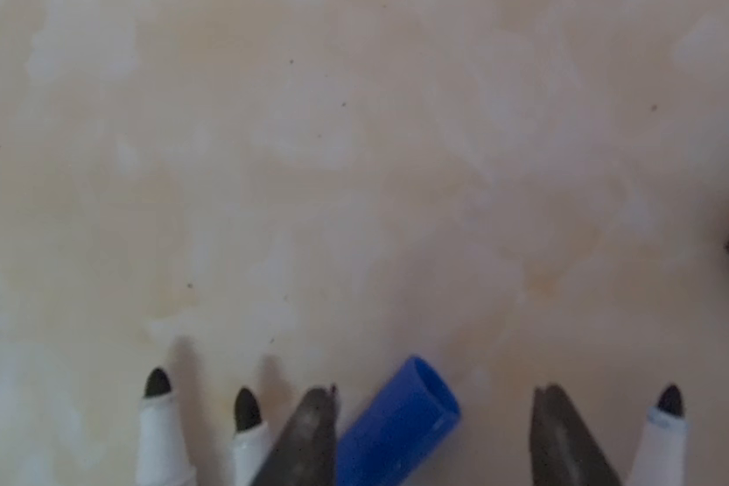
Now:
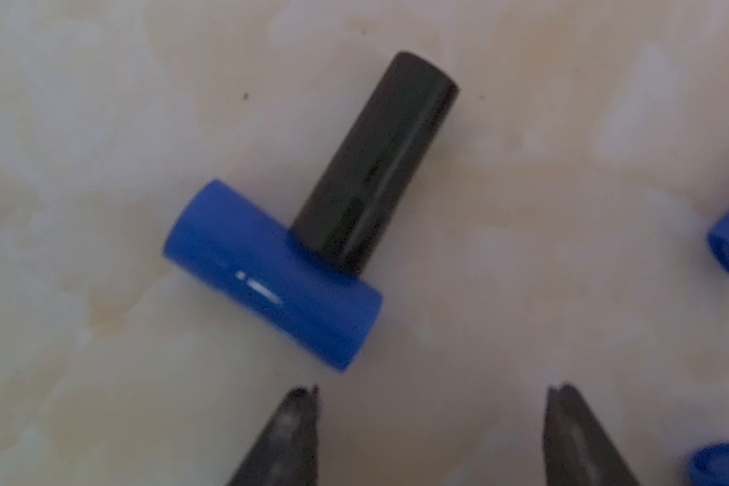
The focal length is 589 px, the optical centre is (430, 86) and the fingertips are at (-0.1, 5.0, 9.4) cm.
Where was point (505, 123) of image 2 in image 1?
out of view
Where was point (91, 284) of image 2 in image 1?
[525, 254]
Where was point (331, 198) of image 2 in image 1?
out of view
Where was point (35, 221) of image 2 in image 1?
[479, 197]
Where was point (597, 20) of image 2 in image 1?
out of view
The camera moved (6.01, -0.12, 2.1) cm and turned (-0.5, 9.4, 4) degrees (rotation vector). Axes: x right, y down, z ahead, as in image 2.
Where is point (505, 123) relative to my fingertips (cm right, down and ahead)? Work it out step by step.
In image 1: out of view, so can't triangulate
Depth ≈ 11.0 cm
Right of the camera = (x - centre x) × depth / focal length = (505 - 430) × 11.0 / 589 = 1.4 cm
Down from the camera = (y - centre y) × depth / focal length = (123 - 86) × 11.0 / 589 = 0.7 cm
Offset = (right, down, depth) - fingertips = (1.4, 0.7, 11.0) - (-0.1, 5.0, 9.4) = (1.5, -4.3, 1.6) cm
Between the fingers? no
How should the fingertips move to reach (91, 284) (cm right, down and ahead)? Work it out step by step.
In image 1: (525, 254)
Lens distortion: small
Without the rotation = (525, 254) rotated by (0.5, -9.4, -4) degrees = (439, 243)
Parallax in x = 439 - 91 = 348 px
Pixels from centre = 439 - 430 = 9 px
Depth = (focal length × move right - pixels from centre × move ahead) / parallax = (589 × 6.01 - 9 × 2.1) / 348 = (3539.89 - 18.9) / 348 = 3520.99 / 348 = 10.1 cm
Right of the camera ≈ -5.8 cm
Down from the camera ≈ 3.2 cm
Offset = (right, down, depth) - fingertips = (-5.8, 3.2, 10.1) - (-0.1, 5.0, 9.4) = (-5.7, -1.8, 0.7) cm
Between the fingers? no
